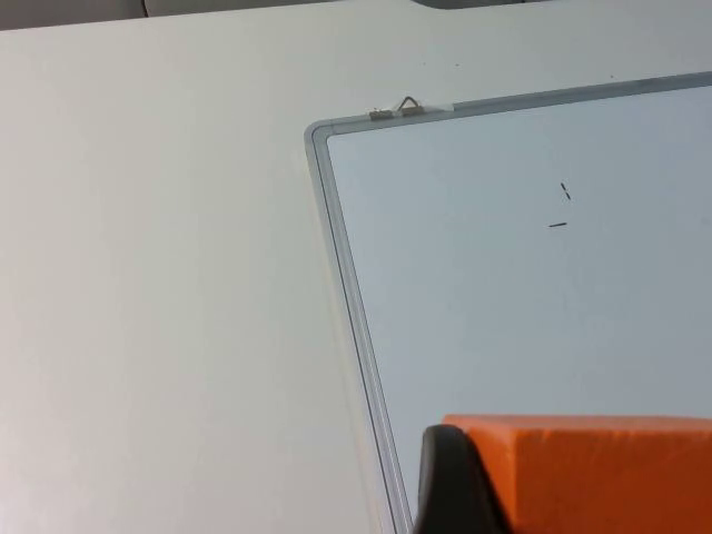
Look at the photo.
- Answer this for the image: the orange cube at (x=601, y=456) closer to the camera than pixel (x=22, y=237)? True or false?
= true
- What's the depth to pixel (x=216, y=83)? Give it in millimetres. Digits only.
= 594
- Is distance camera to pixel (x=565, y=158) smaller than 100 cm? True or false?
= true
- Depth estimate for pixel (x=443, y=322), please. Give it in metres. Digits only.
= 0.452
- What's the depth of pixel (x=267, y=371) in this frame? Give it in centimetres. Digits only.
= 43.5
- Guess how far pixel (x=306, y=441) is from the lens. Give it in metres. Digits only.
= 0.408
